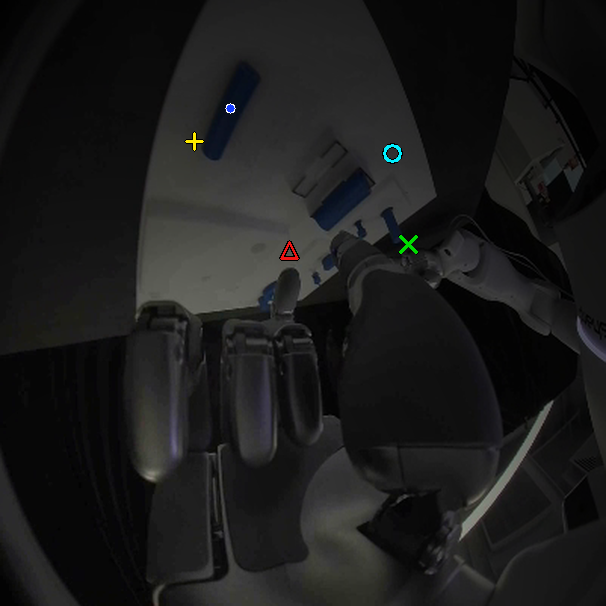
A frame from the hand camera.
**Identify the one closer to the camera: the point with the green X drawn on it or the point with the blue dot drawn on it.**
The point with the blue dot drawn on it.

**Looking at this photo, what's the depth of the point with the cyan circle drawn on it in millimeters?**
About 182 millimeters.

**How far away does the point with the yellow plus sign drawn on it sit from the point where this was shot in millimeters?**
About 108 millimeters.

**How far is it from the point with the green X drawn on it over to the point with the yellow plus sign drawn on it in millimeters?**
About 546 millimeters.

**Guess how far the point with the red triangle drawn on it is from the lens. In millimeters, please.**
About 288 millimeters.

